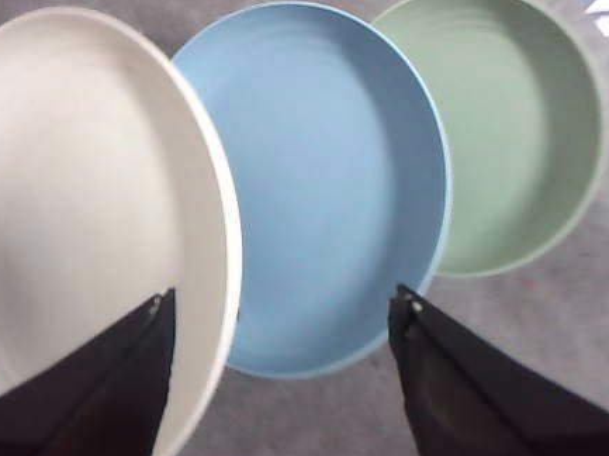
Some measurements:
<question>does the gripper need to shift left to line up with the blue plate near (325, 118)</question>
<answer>Nope.</answer>
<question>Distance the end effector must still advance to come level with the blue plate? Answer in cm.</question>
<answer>22.9</answer>
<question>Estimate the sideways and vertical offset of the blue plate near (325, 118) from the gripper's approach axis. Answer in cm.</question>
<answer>right: 2.2, then down: 2.1</answer>
